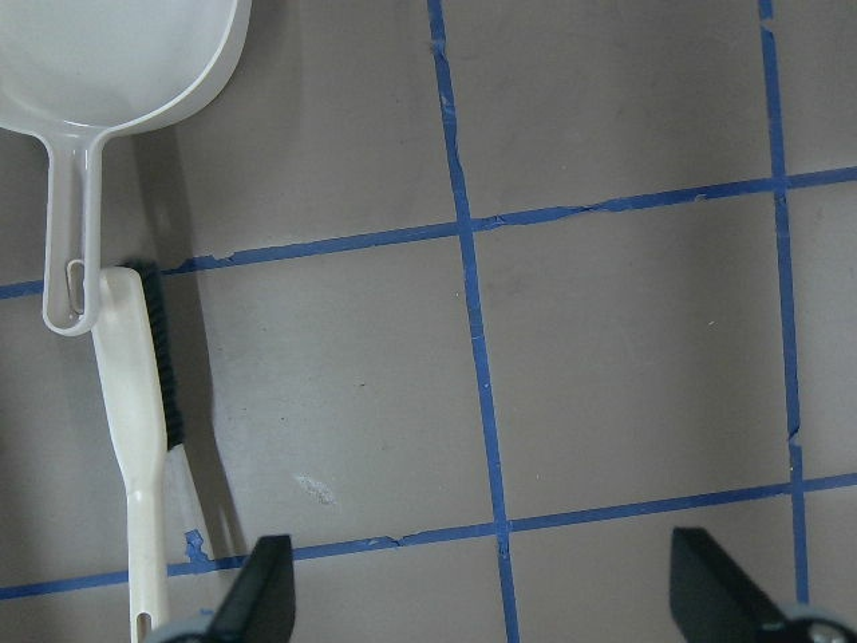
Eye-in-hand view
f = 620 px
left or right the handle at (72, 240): left
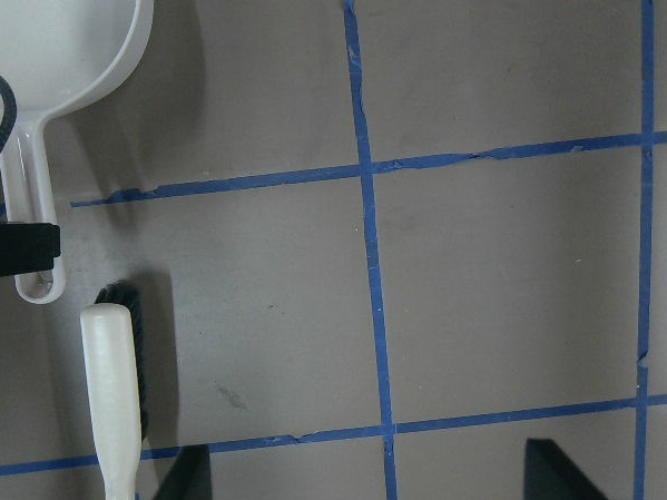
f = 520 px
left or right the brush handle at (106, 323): left
